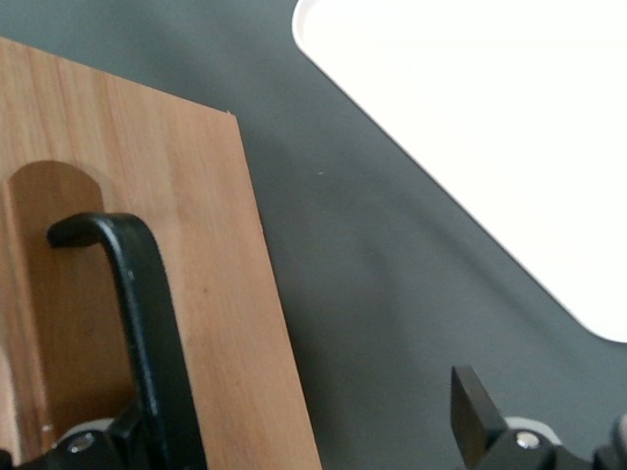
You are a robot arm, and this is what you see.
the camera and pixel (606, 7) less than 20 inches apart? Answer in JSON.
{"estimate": true}

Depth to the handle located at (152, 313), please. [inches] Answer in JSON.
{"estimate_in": 4.9}

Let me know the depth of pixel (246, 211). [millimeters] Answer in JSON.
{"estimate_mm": 254}

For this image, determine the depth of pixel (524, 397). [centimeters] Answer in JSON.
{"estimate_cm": 32.3}

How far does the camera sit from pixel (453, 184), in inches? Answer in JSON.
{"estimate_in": 13.3}

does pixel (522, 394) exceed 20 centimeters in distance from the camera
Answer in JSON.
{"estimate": true}

